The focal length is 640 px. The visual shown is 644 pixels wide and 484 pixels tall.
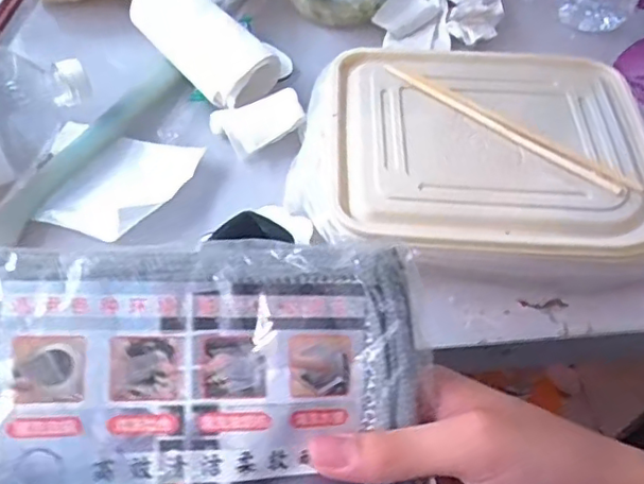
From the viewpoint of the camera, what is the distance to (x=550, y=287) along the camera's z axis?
41.6 cm

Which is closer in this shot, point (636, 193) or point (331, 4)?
point (636, 193)

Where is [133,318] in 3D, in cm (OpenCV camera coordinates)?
(-7.2, 2.9, 24.2)

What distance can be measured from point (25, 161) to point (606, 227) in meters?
0.387

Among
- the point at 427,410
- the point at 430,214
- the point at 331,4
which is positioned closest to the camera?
the point at 427,410

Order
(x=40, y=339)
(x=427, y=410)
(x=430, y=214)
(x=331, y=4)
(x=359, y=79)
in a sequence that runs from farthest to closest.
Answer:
(x=331, y=4), (x=359, y=79), (x=430, y=214), (x=427, y=410), (x=40, y=339)

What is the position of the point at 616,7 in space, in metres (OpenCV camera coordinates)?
(0.271, -0.214, 0.609)

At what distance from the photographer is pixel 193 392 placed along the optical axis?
240 mm

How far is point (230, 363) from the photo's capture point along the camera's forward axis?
0.245 m

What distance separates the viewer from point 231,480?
0.777 feet

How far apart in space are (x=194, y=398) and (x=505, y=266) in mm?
239

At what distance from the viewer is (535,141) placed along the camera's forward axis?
1.443 feet

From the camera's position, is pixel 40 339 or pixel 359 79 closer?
pixel 40 339

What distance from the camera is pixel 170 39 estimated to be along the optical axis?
49.9 cm

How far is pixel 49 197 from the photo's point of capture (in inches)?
16.77

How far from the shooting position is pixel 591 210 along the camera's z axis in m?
0.412

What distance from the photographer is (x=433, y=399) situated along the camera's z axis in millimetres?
261

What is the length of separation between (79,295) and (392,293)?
120 mm

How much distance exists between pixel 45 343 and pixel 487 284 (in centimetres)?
27.3

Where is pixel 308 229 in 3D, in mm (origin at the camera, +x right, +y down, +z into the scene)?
(-9, -8, 425)

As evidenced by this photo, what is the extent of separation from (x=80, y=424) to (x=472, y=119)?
0.333 meters

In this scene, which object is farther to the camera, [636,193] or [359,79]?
[359,79]

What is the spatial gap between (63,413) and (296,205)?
9.21 inches
